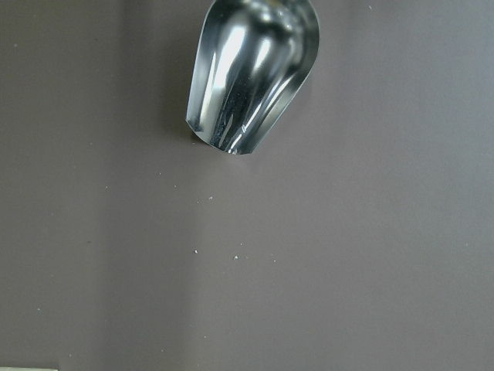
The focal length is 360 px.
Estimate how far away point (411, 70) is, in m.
0.328
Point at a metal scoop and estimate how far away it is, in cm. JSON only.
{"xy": [252, 78], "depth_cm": 30.4}
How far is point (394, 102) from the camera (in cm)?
33.1
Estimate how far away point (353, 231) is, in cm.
34.3
